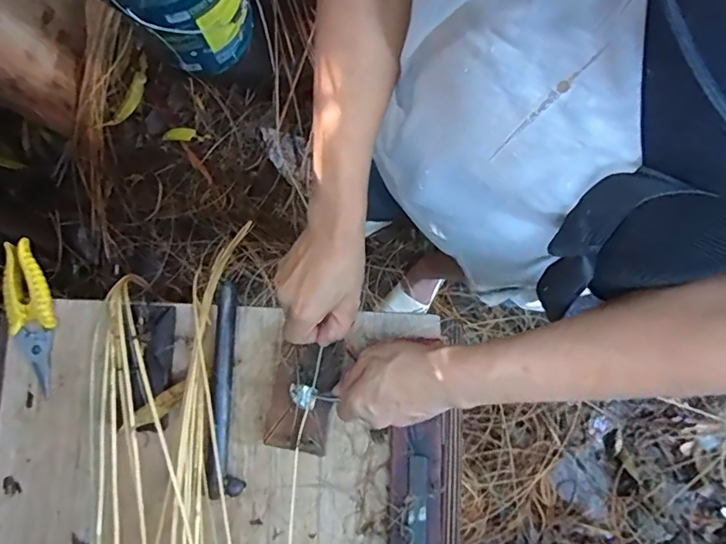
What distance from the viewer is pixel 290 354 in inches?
20.40

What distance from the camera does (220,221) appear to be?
4.235ft

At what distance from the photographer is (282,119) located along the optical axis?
4.215ft

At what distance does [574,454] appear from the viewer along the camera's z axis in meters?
1.233

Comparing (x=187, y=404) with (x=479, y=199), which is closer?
(x=479, y=199)

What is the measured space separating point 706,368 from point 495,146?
6.73 inches

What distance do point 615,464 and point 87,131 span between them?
1558mm

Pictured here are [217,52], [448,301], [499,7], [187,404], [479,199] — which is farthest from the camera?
[448,301]

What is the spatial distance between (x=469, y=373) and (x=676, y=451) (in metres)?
1.145

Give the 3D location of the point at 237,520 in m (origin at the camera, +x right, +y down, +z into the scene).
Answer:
(-0.129, 0.254, 0.517)

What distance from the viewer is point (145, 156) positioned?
1339 mm

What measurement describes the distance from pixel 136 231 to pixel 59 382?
2.731 feet

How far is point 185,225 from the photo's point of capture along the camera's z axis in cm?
127.8

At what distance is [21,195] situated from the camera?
4.296 feet

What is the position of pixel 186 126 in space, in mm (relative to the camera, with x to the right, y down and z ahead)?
(-467, -384, 1325)

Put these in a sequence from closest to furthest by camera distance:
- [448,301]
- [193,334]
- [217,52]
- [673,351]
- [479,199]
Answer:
[673,351], [479,199], [193,334], [217,52], [448,301]

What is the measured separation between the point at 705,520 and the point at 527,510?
41.9cm

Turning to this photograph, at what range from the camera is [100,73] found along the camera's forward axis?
1.299 m

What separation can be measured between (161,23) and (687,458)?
1522mm

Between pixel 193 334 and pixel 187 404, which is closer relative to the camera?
pixel 187 404

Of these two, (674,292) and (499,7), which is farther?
(674,292)

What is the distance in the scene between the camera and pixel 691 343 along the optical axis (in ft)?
0.986

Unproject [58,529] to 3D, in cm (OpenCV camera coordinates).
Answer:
(-31.5, 26.6, 51.1)
